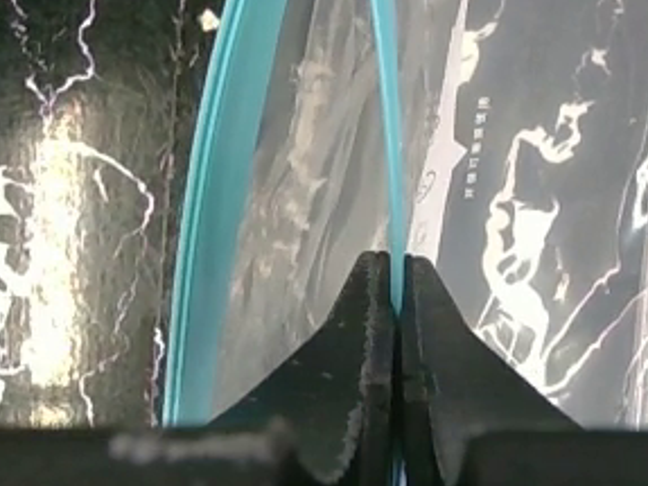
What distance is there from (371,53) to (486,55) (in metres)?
0.04

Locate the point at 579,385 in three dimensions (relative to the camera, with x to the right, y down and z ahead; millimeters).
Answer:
(89, 50, 308)

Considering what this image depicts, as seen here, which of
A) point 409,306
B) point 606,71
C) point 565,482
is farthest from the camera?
point 606,71

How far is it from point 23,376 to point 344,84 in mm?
149

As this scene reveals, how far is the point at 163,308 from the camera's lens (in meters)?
0.31

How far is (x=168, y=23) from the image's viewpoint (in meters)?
0.28

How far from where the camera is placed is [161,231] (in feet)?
0.98

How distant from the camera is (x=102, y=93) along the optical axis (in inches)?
11.35

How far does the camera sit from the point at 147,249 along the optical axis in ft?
0.99

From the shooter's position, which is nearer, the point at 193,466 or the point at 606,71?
the point at 193,466

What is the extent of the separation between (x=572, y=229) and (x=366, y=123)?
0.256 ft

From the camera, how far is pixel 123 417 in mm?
319

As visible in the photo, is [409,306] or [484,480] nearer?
[484,480]

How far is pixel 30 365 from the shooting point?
1.034 ft

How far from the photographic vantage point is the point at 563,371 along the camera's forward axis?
0.31m

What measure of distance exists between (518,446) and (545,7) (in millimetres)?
261

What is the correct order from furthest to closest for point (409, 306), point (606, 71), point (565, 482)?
point (606, 71) → point (409, 306) → point (565, 482)

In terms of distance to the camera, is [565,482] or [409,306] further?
[409,306]

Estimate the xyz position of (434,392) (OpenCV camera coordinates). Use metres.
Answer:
(0.011, 0.015, 0.089)

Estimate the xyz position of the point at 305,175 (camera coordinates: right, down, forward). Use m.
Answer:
(-0.005, -0.022, 0.288)

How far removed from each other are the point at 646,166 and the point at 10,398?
23.0 cm

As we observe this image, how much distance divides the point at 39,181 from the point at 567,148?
17.4cm

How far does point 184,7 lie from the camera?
279 millimetres
